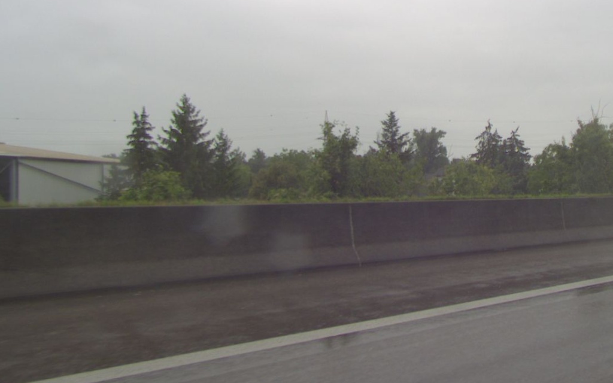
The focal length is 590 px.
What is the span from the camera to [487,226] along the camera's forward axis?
508 inches

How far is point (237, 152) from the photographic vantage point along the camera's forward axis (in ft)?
162

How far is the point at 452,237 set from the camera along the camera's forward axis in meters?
12.3

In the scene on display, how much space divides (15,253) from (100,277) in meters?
1.04

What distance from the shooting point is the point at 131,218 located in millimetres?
9176

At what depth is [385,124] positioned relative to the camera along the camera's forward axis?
4997 centimetres

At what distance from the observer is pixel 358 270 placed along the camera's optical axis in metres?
10.5

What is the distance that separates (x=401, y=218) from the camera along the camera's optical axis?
11.8 m

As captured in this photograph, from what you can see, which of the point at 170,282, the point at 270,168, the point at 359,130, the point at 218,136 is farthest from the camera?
the point at 270,168

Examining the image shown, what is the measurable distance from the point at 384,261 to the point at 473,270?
1796mm

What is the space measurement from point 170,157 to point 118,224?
126ft

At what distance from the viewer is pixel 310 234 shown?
1061 cm

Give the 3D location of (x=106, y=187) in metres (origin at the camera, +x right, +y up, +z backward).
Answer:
(-13.44, 0.32, -43.49)

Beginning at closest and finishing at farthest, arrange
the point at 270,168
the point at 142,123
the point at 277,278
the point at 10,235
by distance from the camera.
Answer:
the point at 10,235 < the point at 277,278 < the point at 142,123 < the point at 270,168

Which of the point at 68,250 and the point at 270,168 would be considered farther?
the point at 270,168

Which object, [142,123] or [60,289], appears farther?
[142,123]

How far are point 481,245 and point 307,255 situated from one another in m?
4.37

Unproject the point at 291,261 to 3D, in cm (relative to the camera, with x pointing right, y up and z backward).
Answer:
(-22, -114, -1028)

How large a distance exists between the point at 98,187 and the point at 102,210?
4308 cm

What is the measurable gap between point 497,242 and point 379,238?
3.19 meters

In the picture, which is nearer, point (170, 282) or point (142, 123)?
point (170, 282)

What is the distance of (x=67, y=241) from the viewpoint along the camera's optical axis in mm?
8728

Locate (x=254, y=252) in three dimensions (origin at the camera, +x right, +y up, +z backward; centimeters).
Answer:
(-82, -96, -1003)
